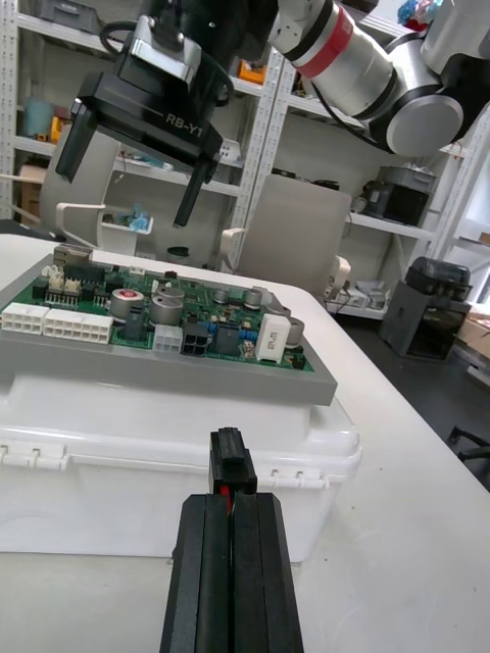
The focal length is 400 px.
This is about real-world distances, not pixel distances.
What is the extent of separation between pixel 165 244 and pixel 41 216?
1.06 metres

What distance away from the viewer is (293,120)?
280.6 cm

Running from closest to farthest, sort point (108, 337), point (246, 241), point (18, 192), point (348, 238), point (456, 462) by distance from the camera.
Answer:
1. point (108, 337)
2. point (456, 462)
3. point (246, 241)
4. point (18, 192)
5. point (348, 238)

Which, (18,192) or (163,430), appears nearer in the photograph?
(163,430)

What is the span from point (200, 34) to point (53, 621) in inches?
16.24

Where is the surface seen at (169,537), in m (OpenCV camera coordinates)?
(-0.046, 0.138, 0.258)

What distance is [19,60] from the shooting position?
219.9 centimetres

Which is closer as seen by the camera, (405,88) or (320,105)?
(405,88)

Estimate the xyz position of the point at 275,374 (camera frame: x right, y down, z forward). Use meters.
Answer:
(0.018, 0.027, 0.218)

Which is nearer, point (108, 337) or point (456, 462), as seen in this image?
point (108, 337)

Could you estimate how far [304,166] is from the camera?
294.6 centimetres

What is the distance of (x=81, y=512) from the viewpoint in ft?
0.79

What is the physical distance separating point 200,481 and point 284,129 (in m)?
2.99

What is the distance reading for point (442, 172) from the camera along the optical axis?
9.152 ft

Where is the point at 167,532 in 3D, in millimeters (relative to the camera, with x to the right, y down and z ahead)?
(-47, 134, 256)

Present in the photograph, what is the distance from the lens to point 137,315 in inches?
8.53

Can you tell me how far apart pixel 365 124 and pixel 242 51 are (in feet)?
0.58

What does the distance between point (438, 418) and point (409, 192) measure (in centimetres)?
163.2

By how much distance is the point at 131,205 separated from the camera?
2.72 metres

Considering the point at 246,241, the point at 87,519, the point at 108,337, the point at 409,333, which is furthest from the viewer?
the point at 409,333

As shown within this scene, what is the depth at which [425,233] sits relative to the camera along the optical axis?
9.309 feet

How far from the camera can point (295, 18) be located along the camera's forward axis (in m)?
0.37

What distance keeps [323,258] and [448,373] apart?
1398 millimetres
